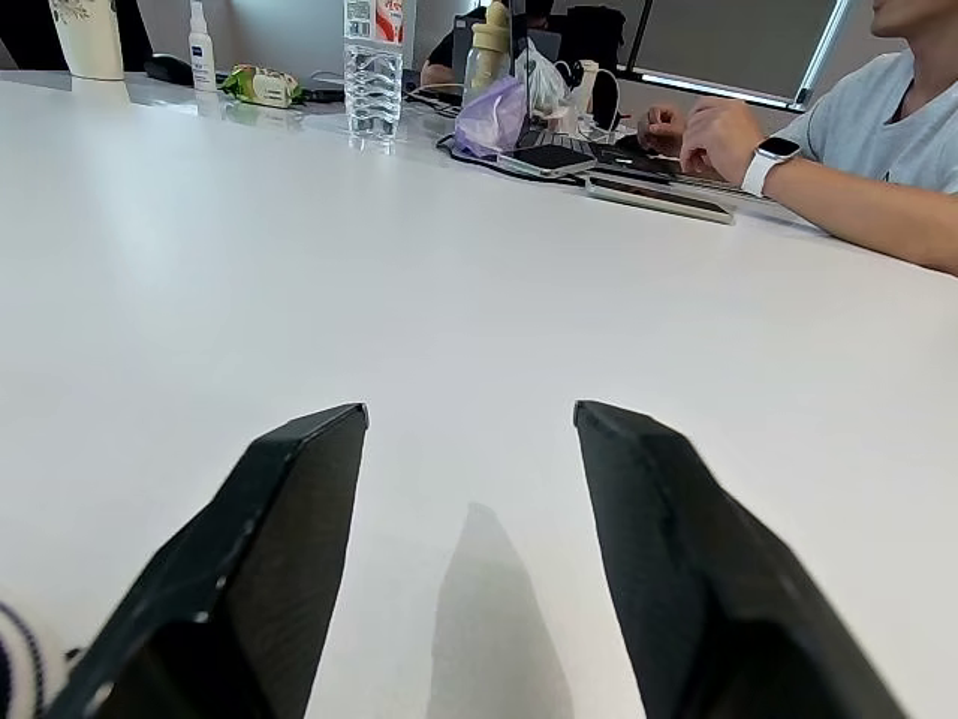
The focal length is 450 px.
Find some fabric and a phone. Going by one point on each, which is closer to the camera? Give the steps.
Fabric: at (846, 134), depth ≈ 73.1 cm
Phone: at (623, 193), depth ≈ 50.8 cm
Compare the depths: 50.8 < 73.1
Answer: phone
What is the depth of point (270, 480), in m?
0.064
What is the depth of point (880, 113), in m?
0.675
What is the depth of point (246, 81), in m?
0.672
